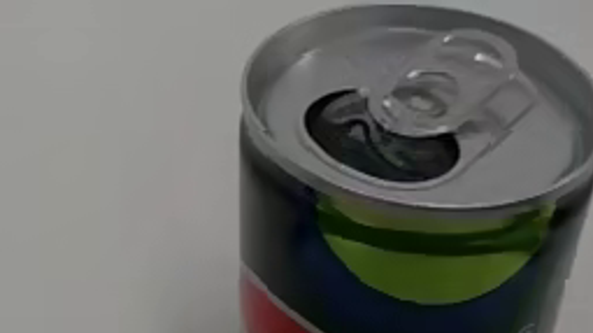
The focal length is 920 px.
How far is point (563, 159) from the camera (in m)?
0.125
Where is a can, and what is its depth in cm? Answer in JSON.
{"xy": [412, 320], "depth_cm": 12.2}
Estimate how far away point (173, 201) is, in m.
0.259
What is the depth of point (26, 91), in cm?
30.1
